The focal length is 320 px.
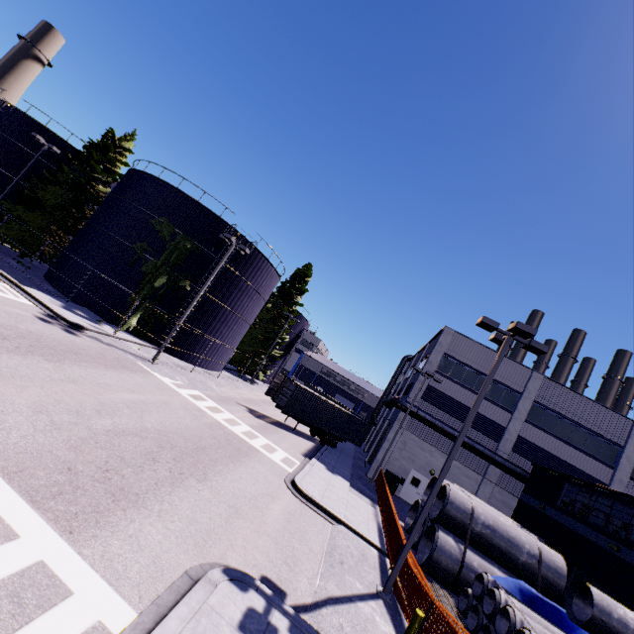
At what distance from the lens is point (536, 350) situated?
11.6 m

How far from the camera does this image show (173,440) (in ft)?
40.7

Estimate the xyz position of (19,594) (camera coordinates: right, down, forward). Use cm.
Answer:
(-435, 406, 463)

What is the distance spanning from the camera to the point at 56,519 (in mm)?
6152

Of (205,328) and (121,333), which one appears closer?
(121,333)

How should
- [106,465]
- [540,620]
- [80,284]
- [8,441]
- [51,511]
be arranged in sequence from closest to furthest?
[51,511]
[8,441]
[106,465]
[540,620]
[80,284]

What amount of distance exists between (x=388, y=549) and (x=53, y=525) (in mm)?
12482

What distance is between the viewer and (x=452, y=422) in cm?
2733

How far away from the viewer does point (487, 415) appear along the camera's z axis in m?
27.1

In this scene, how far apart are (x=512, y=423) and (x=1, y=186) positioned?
52.8 m

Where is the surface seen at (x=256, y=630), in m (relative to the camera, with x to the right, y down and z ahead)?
(-1.16, 5.98, 6.05)

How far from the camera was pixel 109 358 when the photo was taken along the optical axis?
17.4 meters

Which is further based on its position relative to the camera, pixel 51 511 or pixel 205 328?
pixel 205 328

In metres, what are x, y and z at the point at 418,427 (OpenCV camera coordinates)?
(8.83, 9.61, 27.58)

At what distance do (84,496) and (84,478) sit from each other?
26.1 inches

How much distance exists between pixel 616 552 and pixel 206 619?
18.4 meters

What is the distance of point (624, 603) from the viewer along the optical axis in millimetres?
12898

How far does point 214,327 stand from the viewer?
29344 mm

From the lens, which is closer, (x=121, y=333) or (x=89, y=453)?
(x=89, y=453)

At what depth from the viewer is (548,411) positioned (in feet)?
87.5

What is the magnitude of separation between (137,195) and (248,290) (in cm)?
1219

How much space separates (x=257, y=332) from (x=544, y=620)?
3597 cm

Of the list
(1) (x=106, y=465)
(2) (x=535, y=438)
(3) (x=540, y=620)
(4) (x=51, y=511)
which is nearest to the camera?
(4) (x=51, y=511)
